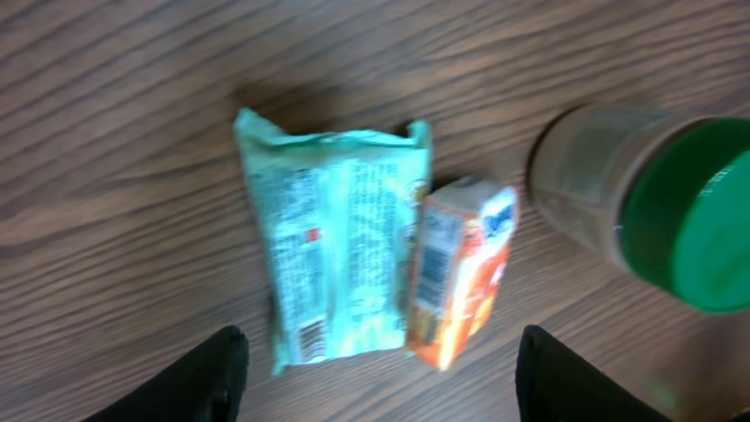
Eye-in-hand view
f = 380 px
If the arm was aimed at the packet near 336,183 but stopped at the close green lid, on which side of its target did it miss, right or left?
Right.
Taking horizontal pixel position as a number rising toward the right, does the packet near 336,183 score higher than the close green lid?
No.
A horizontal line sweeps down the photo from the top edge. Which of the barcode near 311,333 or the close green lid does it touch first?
The close green lid.
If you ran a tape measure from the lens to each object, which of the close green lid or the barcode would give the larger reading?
The barcode.
